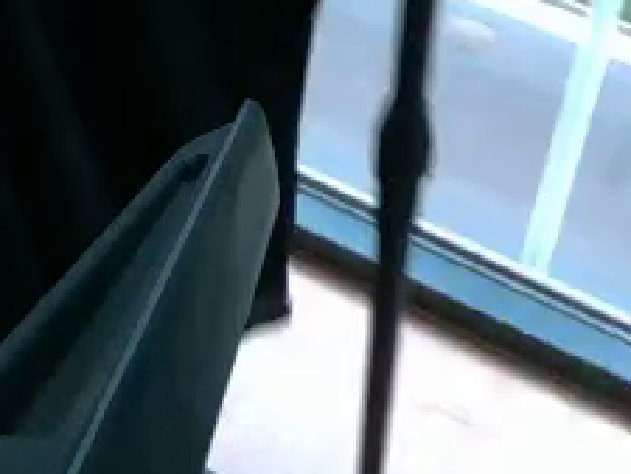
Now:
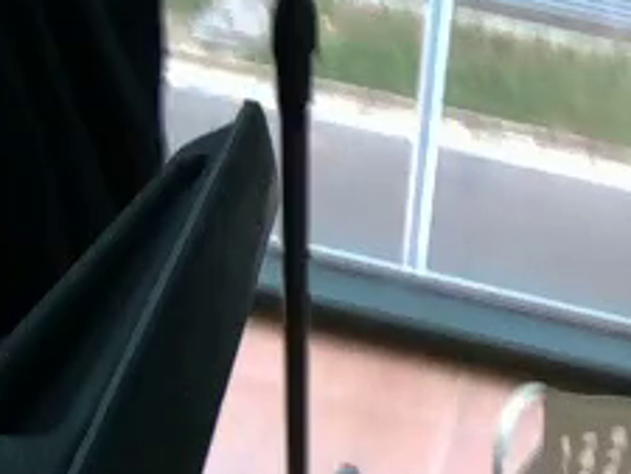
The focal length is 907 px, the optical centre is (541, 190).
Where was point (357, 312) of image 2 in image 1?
[463, 313]
